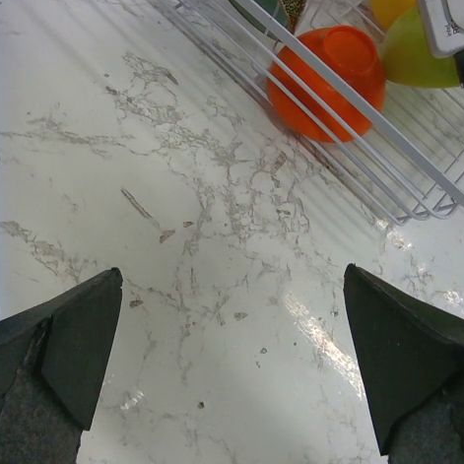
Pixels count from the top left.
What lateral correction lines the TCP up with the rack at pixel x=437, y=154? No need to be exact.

0.21 m to the right.

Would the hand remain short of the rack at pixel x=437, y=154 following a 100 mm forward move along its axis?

Yes.

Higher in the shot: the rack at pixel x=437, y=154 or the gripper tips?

The rack at pixel x=437, y=154.

